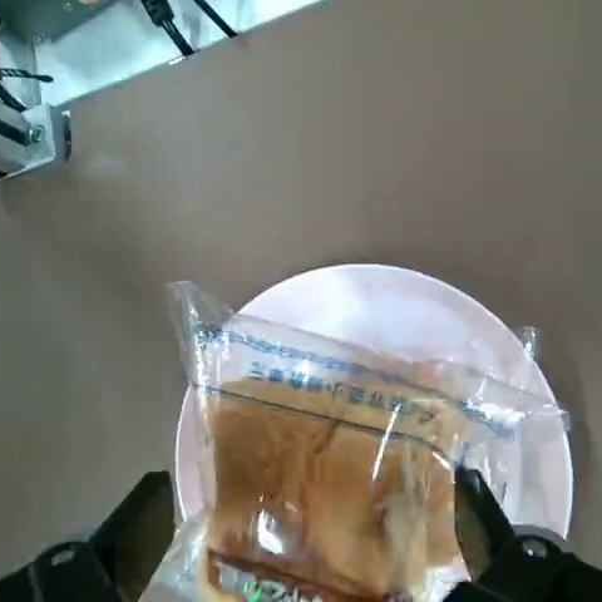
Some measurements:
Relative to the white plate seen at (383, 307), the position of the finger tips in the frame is lower.
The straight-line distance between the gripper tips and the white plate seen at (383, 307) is 4 inches.
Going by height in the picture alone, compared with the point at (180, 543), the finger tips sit higher.
